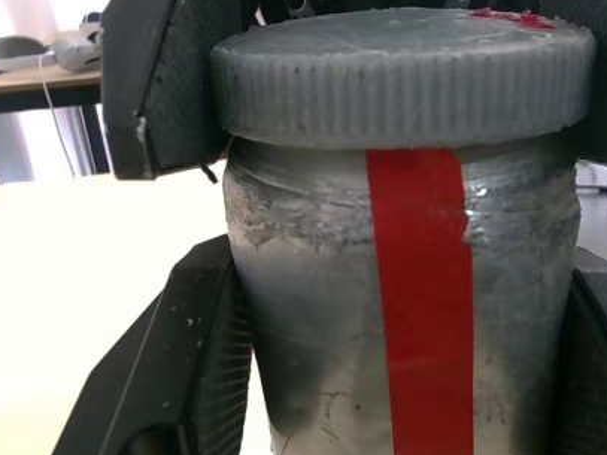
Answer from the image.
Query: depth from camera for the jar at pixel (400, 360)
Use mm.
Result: 68
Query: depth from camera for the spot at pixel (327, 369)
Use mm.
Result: 73
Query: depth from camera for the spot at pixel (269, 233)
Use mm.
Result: 70
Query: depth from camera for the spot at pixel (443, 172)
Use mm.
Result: 60
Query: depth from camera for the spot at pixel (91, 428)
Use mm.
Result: 63
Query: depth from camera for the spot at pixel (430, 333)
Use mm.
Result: 66
